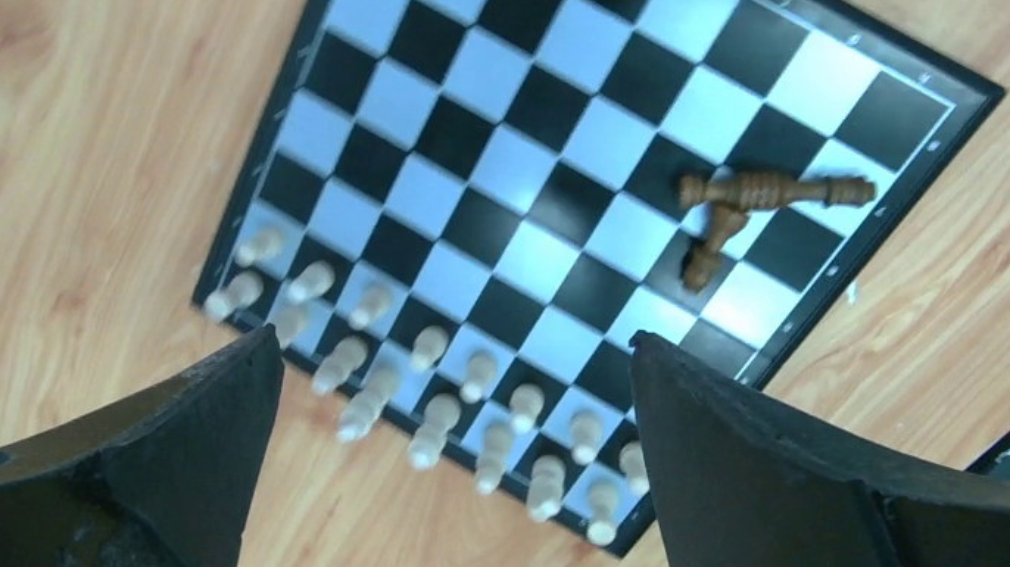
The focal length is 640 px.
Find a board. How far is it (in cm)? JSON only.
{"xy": [499, 102], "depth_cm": 29.2}
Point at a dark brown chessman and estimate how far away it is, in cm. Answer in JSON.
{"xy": [756, 190], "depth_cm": 26.7}
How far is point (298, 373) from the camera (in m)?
0.378
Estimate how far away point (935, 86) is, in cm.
25.3
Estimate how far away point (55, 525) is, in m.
0.064
